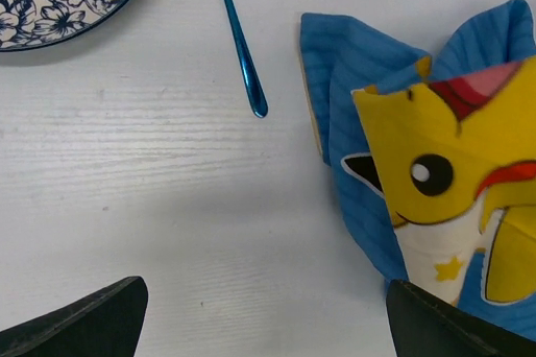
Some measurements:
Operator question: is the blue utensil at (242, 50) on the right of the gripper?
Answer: No
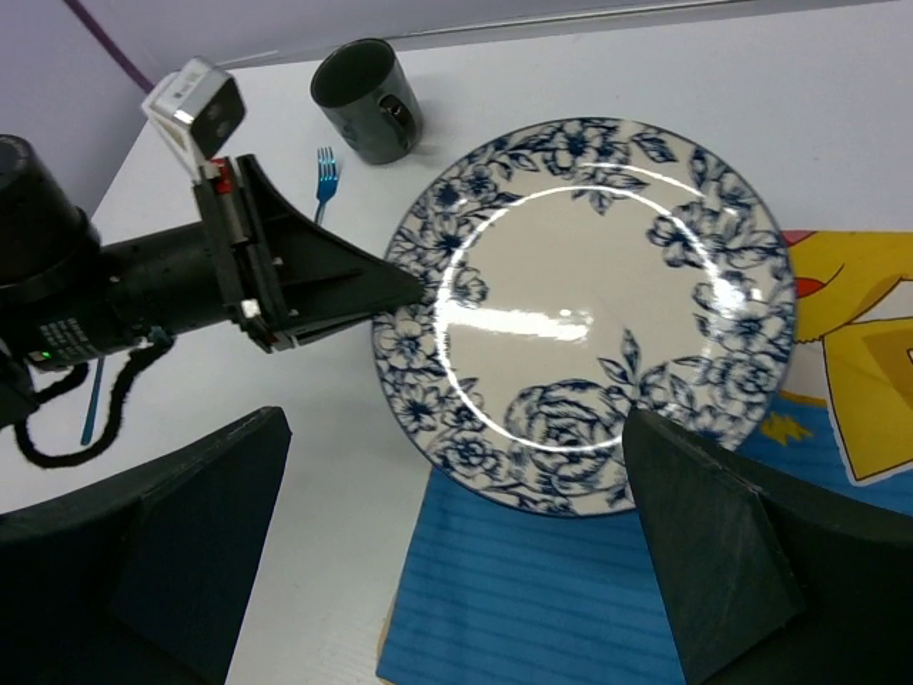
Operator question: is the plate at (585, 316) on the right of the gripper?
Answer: Yes
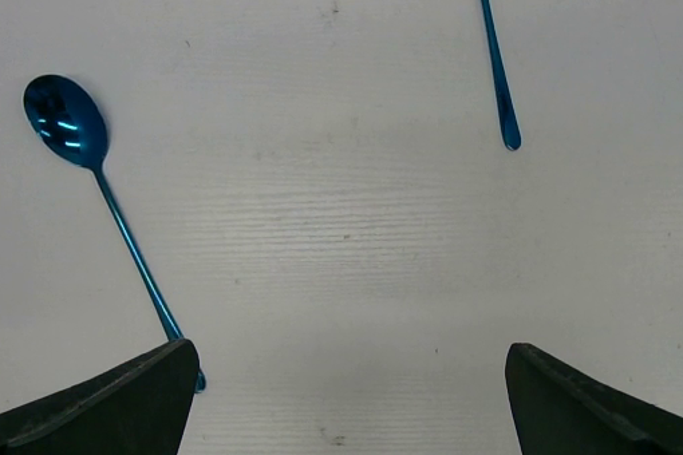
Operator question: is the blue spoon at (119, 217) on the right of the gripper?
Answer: No
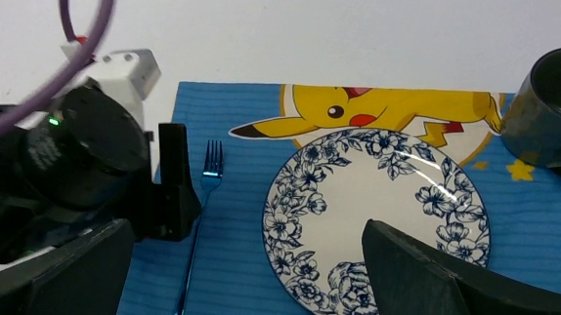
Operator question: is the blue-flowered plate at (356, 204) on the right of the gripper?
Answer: Yes
